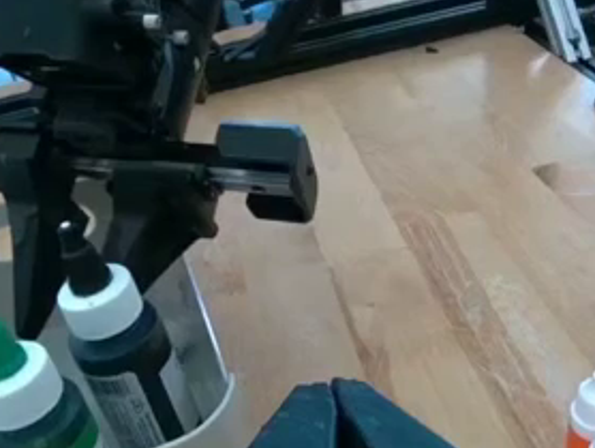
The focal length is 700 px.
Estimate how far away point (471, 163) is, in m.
0.457
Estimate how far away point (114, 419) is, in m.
0.261
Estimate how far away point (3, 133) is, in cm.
30.5
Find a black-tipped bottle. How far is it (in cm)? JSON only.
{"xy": [118, 337], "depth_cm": 25.1}
